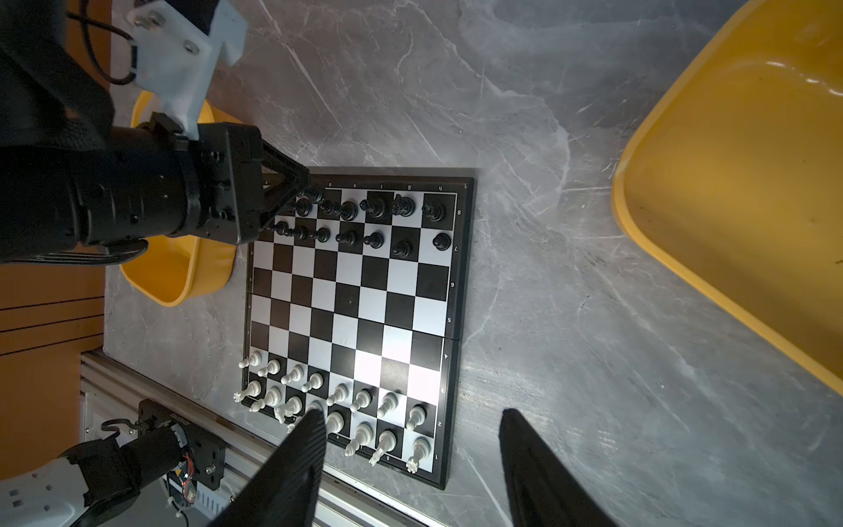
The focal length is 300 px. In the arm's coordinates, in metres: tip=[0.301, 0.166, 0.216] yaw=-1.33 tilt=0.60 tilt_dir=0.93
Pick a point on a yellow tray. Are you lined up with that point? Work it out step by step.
Yellow tray: pixel (727, 191)
Going straight down, the gripper lands at: (493, 307)
Gap right in the image ≈ 0.165 m
Gap up in the image ≈ 0.091 m
Image right, in the arm's axes = (cos(yaw), sin(yaw)) = (cos(-1.33), sin(-1.33)) = (0.238, -0.971)
Image up, in the arm's axes = (-sin(yaw), cos(yaw)) = (0.971, 0.238)
Move = gap right × image right + gap up × image up = 0.165 × (0.238, -0.971) + 0.091 × (0.971, 0.238) = (0.128, -0.139) m
Goal = tip + move = (0.301, 0.166) + (0.128, -0.139) = (0.429, 0.027) m
Distance to move = √(0.128² + (-0.139)²) = 0.189 m
Lined up (within 0.02 m)? 0.189 ≥ 0.02, so no
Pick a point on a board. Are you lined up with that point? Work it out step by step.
Board: pixel (352, 312)
Going straight down, the gripper lands at: (493, 307)
Gap right in the image ≈ -0.146 m
Gap up in the image ≈ -0.012 m
Image right, in the arm's axes = (cos(yaw), sin(yaw)) = (cos(-1.33), sin(-1.33)) = (0.238, -0.971)
Image up, in the arm's axes = (-sin(yaw), cos(yaw)) = (0.971, 0.238)
Move = gap right × image right + gap up × image up = -0.146 × (0.238, -0.971) + (-0.012) × (0.971, 0.238) = (-0.046, 0.139) m
Goal = tip + move = (0.301, 0.166) + (-0.046, 0.139) = (0.255, 0.305) m
Distance to move = √((-0.046)² + 0.139²) = 0.146 m
Lined up (within 0.02 m)? 0.146 ≥ 0.02, so no
